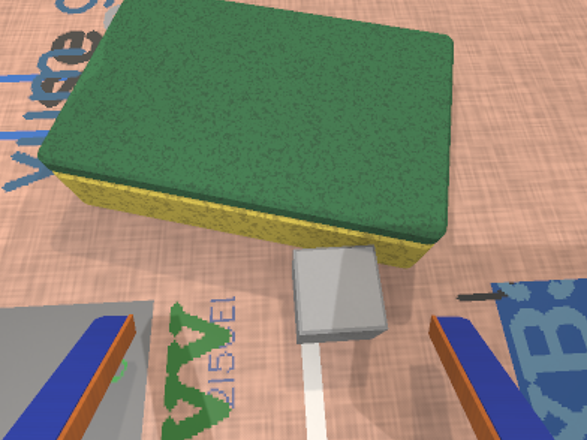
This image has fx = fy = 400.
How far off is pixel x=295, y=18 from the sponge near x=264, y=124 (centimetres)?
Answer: 3.8 cm
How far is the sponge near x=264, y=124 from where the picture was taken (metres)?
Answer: 0.098 m
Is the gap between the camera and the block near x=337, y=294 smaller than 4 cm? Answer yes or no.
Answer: No
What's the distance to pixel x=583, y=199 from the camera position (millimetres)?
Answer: 122 mm
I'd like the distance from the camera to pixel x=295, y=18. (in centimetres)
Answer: 11.3 cm
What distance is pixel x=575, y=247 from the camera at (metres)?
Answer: 0.116 m
